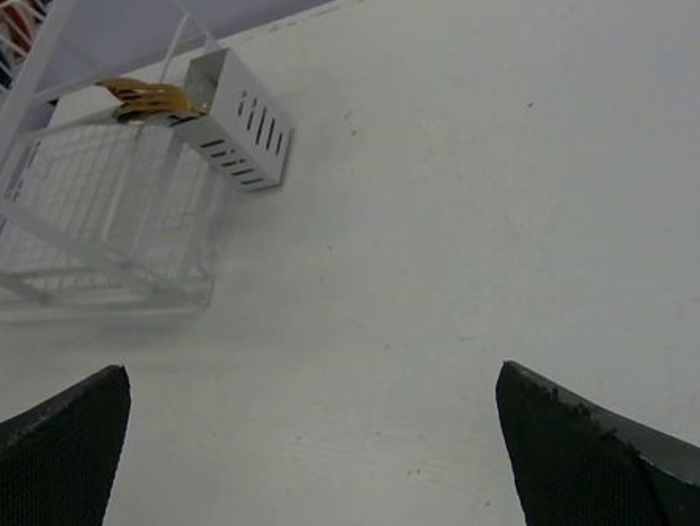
Point (642, 84) is at a depth of 48.8 cm.
Between point (642, 84) and point (523, 189), the distance is 11.9 cm.
The distance between the camera and point (288, 277) comes out to 56.7 cm.
